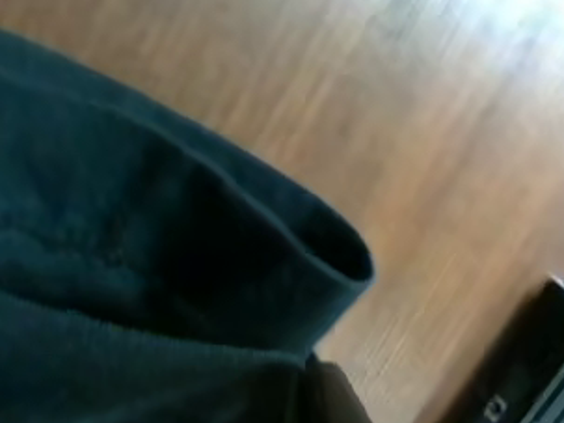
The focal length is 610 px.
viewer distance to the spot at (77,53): 88 millimeters
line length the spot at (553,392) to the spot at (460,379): 32 millimeters
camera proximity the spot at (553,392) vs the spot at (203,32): The spot at (203,32)
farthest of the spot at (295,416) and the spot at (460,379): The spot at (460,379)
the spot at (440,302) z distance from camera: 177 millimeters
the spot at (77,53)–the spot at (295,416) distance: 59 millimeters
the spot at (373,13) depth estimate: 109 millimeters
